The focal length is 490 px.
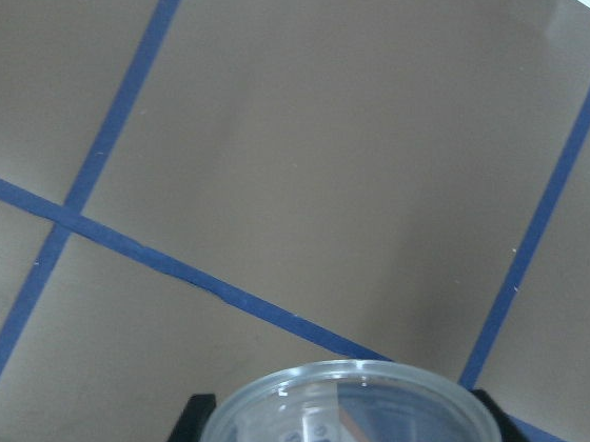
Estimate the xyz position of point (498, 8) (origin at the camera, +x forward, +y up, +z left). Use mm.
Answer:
(290, 125, -120)

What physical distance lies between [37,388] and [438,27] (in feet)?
0.981

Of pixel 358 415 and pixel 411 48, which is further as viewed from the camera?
pixel 411 48

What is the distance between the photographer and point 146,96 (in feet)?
0.868

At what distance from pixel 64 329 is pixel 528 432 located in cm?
27.5

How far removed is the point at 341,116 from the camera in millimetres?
278

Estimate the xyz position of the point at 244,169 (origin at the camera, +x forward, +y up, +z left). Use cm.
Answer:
(27.1, 2.8, 2.8)

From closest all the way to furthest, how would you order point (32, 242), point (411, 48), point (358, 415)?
point (358, 415) → point (32, 242) → point (411, 48)

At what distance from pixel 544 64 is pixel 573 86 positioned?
2.3 centimetres

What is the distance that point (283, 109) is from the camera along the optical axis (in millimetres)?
274

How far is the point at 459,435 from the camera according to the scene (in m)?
0.147

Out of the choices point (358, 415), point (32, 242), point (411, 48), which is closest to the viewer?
point (358, 415)

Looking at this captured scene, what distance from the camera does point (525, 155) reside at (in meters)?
0.292

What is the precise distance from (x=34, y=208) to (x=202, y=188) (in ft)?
0.287

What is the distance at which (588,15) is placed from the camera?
0.298 meters

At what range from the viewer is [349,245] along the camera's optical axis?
0.913 feet

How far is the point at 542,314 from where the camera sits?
0.293 m

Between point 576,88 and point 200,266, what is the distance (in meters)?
0.247

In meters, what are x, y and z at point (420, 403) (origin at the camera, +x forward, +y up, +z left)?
(0.159, -0.060, -0.041)

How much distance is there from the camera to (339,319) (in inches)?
10.92

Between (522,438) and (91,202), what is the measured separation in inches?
8.91

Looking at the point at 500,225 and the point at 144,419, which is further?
the point at 500,225
